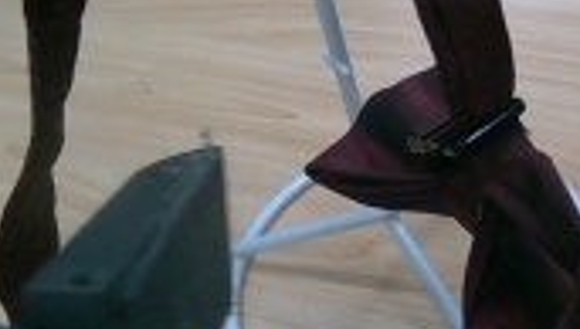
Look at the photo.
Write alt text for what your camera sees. Dark red fabric with a black clip hangs in front of a white metal frame, with a dark gripper finger at the lower left.
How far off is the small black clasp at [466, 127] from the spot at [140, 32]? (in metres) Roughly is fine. 0.35 m.
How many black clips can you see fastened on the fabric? Just one.
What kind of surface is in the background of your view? The background is a light, wood-grained surface.
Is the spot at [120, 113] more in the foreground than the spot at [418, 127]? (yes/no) No.
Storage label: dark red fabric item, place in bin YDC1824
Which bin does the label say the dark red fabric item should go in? It should go in bin YDC1824.
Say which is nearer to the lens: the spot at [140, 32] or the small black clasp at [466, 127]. The small black clasp at [466, 127].
